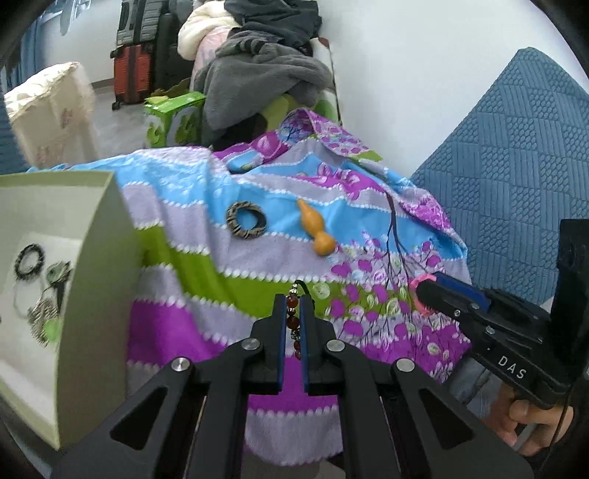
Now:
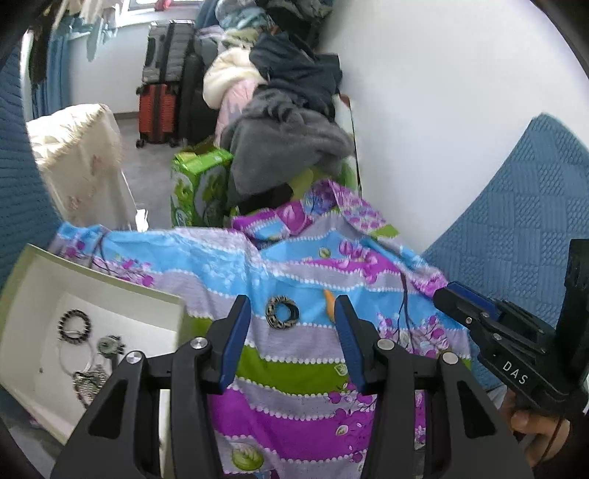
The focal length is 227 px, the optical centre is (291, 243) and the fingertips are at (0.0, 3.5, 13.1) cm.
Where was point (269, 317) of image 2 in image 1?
[230, 222]
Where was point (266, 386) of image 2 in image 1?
[222, 305]
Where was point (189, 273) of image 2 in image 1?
[142, 183]
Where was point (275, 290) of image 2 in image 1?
[239, 196]
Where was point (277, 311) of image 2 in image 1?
[239, 218]
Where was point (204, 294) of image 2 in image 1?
[156, 203]
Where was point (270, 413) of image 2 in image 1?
[228, 343]
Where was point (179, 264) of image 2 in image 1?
[134, 177]
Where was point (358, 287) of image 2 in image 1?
[338, 201]
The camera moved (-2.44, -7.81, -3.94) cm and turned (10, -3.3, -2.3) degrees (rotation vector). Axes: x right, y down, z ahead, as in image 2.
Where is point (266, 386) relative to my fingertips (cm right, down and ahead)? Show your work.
Same point in image 1: (222, 305)
Lens distortion: too large to triangulate
Depth by eye ≈ 21.9 cm
Right of the camera ≈ -2.8 cm
Down from the camera ≈ 16.3 cm
Offset = (right, down, depth) - fingertips = (-2.8, 16.3, 21.9) - (0.0, 3.5, 13.1) = (-2.8, 12.8, 8.8) cm
Between the fingers? no
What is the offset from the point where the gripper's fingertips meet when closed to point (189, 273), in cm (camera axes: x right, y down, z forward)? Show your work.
Same point in image 1: (142, 183)
Lens distortion: too large to triangulate
Depth by eye ≈ 28.5 cm
Right of the camera ≈ -14.0 cm
Down from the camera ≈ 4.2 cm
Offset = (right, down, depth) - fingertips = (-14.0, 4.2, 28.5) - (0.0, 3.5, 13.1) = (-14.0, 0.7, 15.4) cm
Between the fingers? no
